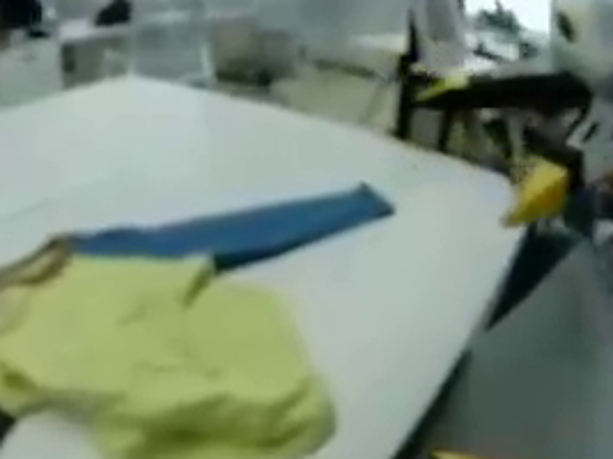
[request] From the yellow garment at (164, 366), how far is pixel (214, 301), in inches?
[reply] 4.4 in.
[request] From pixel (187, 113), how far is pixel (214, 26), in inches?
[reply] 106.2 in.
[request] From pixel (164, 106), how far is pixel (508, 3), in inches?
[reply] 136.2 in.
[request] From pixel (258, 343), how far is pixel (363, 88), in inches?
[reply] 162.4 in.
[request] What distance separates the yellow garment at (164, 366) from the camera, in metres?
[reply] 0.388 m.
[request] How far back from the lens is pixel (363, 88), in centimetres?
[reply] 429.0 cm.
